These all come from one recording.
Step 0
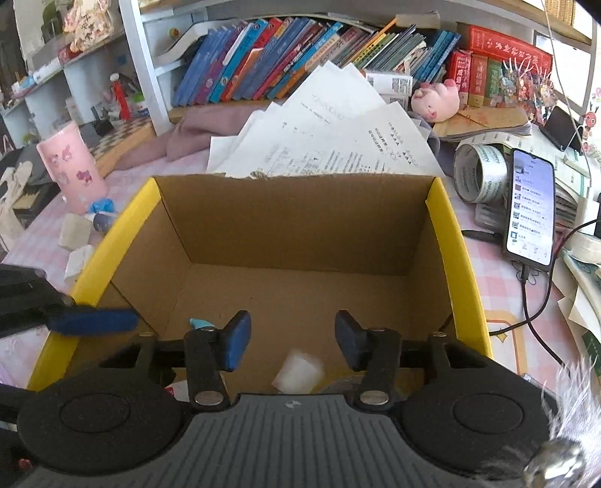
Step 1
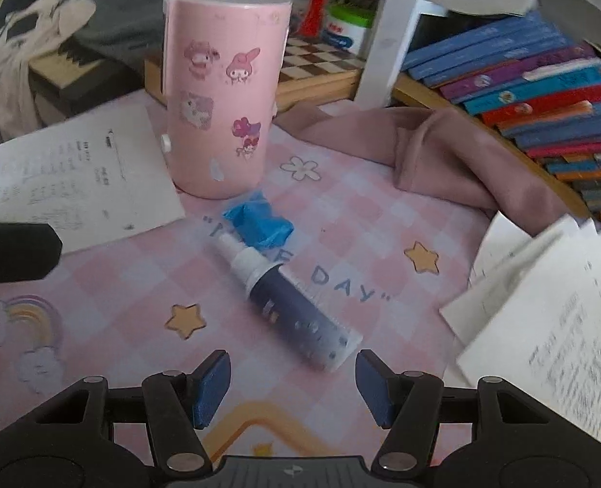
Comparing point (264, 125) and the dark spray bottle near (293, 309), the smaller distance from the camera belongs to the dark spray bottle near (293, 309).
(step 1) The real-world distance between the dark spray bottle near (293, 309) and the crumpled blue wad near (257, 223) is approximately 8 cm.
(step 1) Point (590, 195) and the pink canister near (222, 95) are 50 cm apart.
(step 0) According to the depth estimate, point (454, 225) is 15 cm from the camera.
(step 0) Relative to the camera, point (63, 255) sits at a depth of 35 cm.
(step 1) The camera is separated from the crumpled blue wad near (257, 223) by 26 cm.
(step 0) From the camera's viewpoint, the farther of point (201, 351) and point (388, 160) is point (388, 160).
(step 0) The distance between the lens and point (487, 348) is 10 cm.
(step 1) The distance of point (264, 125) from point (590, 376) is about 38 cm.
